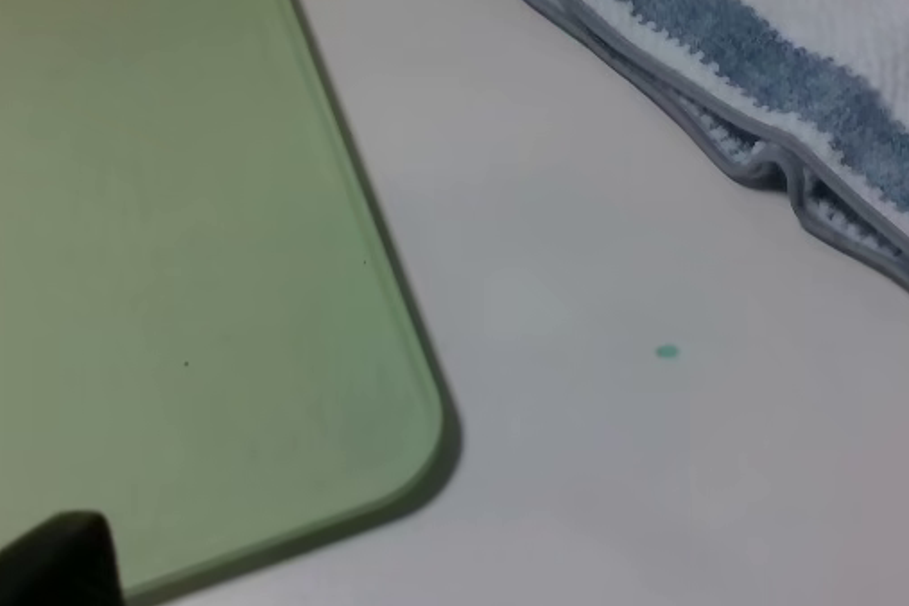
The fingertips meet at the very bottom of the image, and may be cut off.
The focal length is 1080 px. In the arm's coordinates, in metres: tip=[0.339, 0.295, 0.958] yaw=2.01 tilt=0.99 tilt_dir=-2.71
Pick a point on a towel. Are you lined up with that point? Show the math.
Towel: at (866, 42)
Spot straight below the gripper: below the picture
Error right in the picture ≈ 0.143 m
Error up in the picture ≈ 0.307 m
Picture right, in the arm's axes = (cos(yaw), sin(yaw)) = (cos(2.01), sin(2.01)) = (-0.425, 0.905)
Picture up, in the arm's axes = (-sin(yaw), cos(yaw)) = (-0.905, -0.425)
Move = error right · picture right + error up · picture up = 0.143 · (-0.425, 0.905) + 0.307 · (-0.905, -0.425) = (-0.339, -0.001) m
Goal = tip + move = (0.339, 0.295) + (-0.339, -0.001) = (0.000, 0.294) m
Length of the move = √((-0.339)² + (-0.001)²) = 0.339 m
Lined up (within 0.02 m)? 0.339 ≥ 0.02, so no
